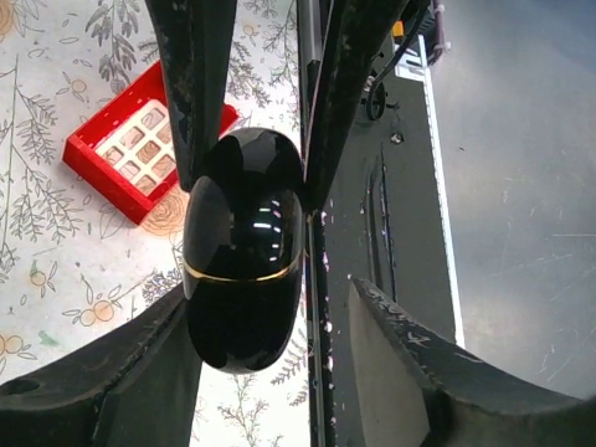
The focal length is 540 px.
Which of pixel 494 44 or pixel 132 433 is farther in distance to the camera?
pixel 494 44

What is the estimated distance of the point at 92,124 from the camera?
1.068 feet

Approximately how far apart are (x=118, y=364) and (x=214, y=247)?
2.6 centimetres

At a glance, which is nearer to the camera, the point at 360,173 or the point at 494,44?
the point at 360,173

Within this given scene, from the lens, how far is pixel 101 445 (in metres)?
0.07

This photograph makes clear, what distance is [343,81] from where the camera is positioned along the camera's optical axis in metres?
0.10

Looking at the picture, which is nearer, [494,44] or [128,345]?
[128,345]

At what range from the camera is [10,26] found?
34.3 centimetres

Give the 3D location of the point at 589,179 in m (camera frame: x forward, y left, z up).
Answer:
(0.590, -0.318, 0.048)

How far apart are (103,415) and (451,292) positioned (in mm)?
413

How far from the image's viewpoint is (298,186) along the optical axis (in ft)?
0.37

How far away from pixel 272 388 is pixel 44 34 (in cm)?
28.3

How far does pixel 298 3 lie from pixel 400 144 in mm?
154

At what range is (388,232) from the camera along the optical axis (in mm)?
437

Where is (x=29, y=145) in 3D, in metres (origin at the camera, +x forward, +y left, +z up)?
(0.327, 0.168, 0.048)

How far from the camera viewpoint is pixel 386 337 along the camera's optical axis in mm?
99

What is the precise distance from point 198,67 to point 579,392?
507 mm

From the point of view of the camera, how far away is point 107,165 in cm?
31.3

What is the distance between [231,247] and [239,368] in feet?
0.09

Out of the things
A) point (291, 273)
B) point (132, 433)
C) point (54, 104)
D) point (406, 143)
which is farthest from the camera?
point (406, 143)

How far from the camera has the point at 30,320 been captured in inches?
11.81

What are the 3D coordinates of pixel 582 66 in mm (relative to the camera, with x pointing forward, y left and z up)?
(653, -345, 191)

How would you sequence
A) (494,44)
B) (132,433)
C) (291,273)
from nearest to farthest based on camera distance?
1. (132,433)
2. (291,273)
3. (494,44)
